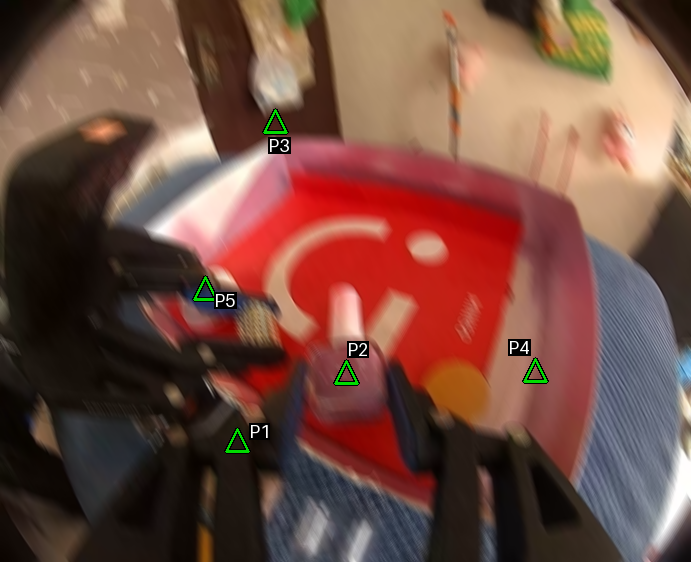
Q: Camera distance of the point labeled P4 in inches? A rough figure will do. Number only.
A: 5
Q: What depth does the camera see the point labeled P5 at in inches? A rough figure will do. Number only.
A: 6
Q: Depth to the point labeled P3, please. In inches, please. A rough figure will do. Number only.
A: 35
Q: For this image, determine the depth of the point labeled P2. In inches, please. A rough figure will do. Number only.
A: 4
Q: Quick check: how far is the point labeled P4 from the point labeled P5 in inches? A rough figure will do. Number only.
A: 9
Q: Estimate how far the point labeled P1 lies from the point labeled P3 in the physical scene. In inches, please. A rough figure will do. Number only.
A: 46
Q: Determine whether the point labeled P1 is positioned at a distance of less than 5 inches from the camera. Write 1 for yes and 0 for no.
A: 1
